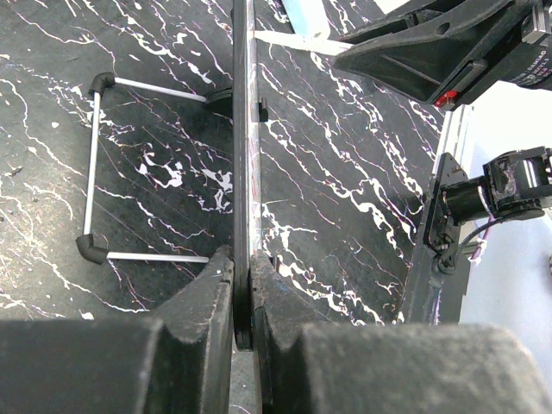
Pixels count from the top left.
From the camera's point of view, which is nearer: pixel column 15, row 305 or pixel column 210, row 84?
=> pixel column 15, row 305
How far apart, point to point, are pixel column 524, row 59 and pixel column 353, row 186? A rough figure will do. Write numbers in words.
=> twenty-five centimetres
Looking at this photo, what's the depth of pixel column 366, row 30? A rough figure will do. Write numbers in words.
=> twenty-eight centimetres
